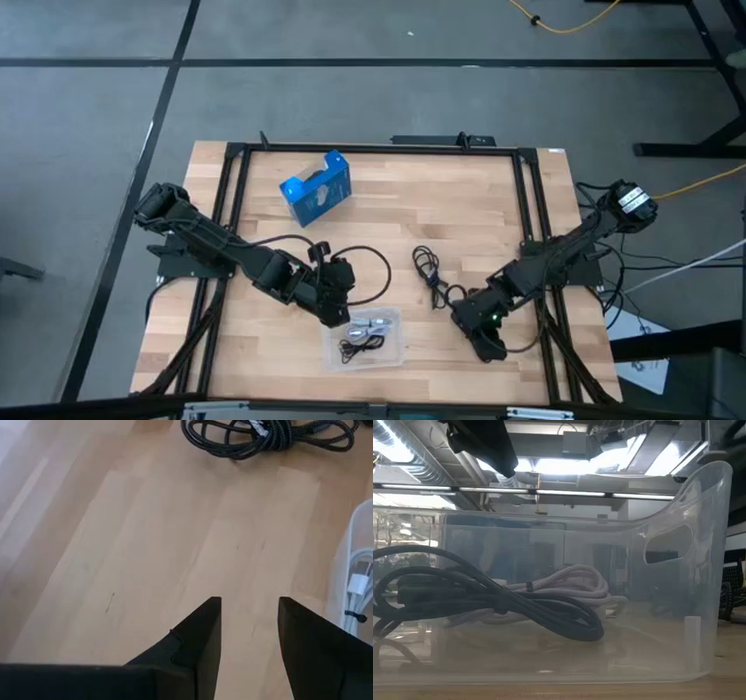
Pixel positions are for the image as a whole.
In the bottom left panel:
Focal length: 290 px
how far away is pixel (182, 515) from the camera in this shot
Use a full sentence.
The camera sees pixel (182, 515) at a depth of 31.2 centimeters.
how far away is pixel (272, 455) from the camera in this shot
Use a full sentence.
The camera sees pixel (272, 455) at a depth of 31.6 centimeters.
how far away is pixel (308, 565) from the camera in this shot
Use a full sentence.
The camera sees pixel (308, 565) at a depth of 26.6 centimeters.
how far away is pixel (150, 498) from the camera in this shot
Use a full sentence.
The camera sees pixel (150, 498) at a depth of 32.8 centimeters.
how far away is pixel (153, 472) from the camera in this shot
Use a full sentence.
The camera sees pixel (153, 472) at a depth of 34.0 centimeters.
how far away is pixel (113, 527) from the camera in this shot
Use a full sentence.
The camera sees pixel (113, 527) at a depth of 32.4 centimeters.
